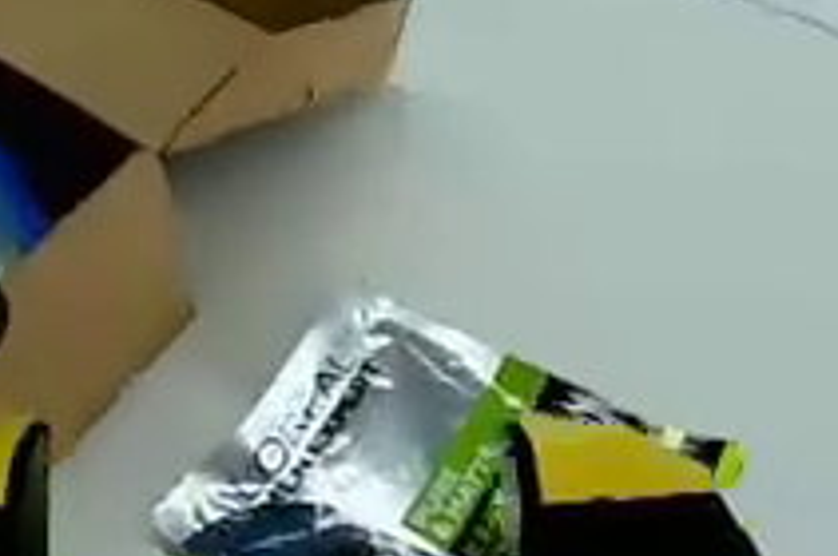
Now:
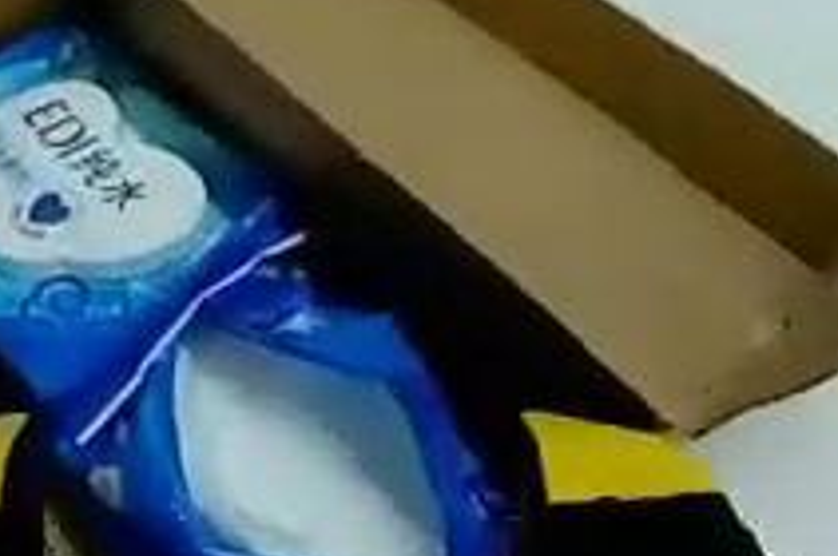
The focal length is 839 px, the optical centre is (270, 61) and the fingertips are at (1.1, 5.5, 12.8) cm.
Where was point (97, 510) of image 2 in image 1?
out of view
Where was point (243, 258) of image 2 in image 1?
out of view
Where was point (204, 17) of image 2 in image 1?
out of view
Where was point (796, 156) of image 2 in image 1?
out of view
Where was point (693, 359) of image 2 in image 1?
[186, 113]
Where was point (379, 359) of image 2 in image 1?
out of view
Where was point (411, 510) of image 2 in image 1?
[0, 250]
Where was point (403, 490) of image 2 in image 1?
out of view
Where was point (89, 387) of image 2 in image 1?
out of view
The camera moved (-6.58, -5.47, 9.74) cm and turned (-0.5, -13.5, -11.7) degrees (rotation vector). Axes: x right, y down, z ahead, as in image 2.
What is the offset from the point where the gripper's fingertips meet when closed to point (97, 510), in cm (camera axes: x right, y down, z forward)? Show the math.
Same point in image 1: out of view, so can't triangulate
Depth ≈ 18.8 cm
Right of the camera ≈ -4.4 cm
Down from the camera ≈ 11.4 cm
From the fingertips = (right, down, depth) - fingertips = (-4.4, 11.4, 18.8) - (1.1, 5.5, 12.8) = (-5.5, 5.9, 6.0) cm
If I closed now, would that point be between the fingertips? no
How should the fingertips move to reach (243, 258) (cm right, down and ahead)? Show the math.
Same point in image 1: out of view, so can't triangulate
Depth ≈ 23.4 cm
Right of the camera = (x - centre x) × depth / focal length = (243 - 270) × 23.4 / 839 = -0.8 cm
Down from the camera = (y - centre y) × depth / focal length = (258 - 61) × 23.4 / 839 = 5.5 cm
From the fingertips = (right, down, depth) - fingertips = (-0.8, 5.5, 23.4) - (1.1, 5.5, 12.8) = (-1.9, 0.0, 10.6) cm
If I closed now, would that point be between the fingertips? no
